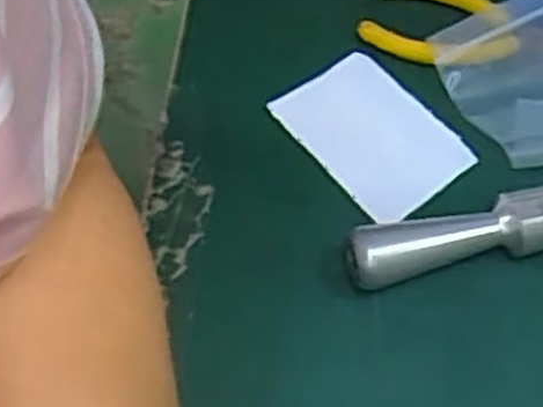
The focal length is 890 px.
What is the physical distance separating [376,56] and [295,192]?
0.081 metres

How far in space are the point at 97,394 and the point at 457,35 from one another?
218 mm

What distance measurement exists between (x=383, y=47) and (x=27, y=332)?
208mm

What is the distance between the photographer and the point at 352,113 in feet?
1.232

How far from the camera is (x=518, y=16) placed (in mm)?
368

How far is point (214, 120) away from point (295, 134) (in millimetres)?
34

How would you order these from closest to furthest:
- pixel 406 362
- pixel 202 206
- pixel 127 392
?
1. pixel 127 392
2. pixel 406 362
3. pixel 202 206

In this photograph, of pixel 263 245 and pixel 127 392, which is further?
pixel 263 245

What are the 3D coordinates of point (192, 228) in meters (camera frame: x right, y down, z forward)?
(-0.029, 0.009, 0.345)

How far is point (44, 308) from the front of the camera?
265 millimetres

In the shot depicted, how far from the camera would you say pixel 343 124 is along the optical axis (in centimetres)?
37.3

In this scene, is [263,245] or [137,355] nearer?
[137,355]

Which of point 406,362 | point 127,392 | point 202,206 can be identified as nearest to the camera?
point 127,392

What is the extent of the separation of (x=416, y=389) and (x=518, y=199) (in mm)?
79

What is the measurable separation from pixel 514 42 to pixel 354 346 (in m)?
0.157

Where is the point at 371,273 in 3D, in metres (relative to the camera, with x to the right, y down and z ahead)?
(0.036, 0.025, 0.317)

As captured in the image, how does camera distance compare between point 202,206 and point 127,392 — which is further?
point 202,206

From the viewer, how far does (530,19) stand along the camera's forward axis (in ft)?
1.210

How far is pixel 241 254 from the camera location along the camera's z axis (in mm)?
341

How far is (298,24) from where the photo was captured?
1.352 ft

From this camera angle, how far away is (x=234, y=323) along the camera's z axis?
325mm

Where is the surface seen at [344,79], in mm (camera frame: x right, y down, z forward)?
(32, -55, 386)

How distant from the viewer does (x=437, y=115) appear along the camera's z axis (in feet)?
1.216
